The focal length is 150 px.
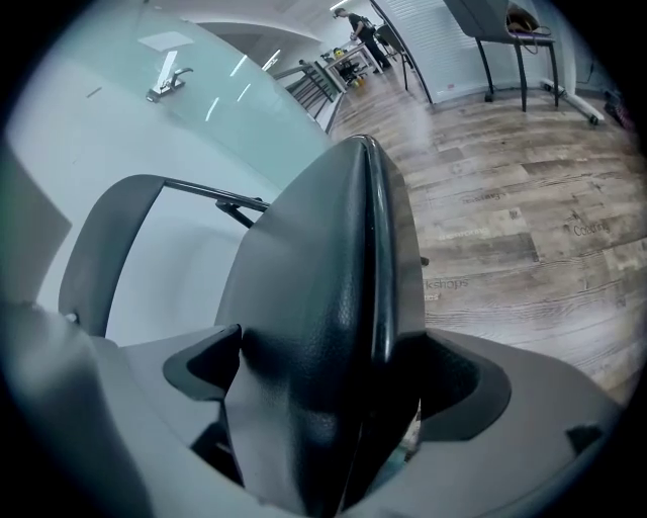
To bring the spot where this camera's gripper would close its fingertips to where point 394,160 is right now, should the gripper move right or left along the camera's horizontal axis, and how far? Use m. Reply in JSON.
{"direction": "right", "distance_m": 0.393}

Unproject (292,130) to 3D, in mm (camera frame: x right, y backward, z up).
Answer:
(-202, -793, 802)

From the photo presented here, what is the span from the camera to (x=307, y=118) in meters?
0.948

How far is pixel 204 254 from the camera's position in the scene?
486 millimetres

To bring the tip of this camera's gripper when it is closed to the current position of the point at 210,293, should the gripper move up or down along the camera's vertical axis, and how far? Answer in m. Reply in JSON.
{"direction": "down", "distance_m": 0.087}

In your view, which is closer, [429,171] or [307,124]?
[429,171]

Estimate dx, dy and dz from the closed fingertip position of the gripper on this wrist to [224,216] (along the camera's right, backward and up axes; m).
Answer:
(-0.410, -0.454, 0.222)

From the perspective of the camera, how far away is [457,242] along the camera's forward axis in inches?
15.58

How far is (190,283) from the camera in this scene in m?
0.434

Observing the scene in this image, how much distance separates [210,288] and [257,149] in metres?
0.630

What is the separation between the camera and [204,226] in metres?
0.494

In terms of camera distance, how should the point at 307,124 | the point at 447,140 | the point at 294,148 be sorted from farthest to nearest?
the point at 307,124 → the point at 294,148 → the point at 447,140

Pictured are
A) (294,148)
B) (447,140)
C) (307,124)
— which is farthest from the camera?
(307,124)

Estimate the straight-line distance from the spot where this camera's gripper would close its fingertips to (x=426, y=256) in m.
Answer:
0.487

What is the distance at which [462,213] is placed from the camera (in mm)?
410

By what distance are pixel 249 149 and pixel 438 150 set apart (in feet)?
2.918

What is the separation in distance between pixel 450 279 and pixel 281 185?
0.769m

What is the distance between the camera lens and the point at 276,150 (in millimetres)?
670

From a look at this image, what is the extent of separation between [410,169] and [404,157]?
0.122 meters

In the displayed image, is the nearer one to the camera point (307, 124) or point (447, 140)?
point (447, 140)

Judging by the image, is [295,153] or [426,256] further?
[295,153]

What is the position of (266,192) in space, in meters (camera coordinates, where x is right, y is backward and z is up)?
(-0.306, -0.738, 0.335)

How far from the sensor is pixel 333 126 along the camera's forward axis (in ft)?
5.322

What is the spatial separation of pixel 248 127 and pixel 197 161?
10.99 inches

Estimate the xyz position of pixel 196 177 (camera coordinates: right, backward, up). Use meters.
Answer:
(-0.523, -0.472, 0.322)

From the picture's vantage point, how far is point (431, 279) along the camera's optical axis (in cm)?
41.3

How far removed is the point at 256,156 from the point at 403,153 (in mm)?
761
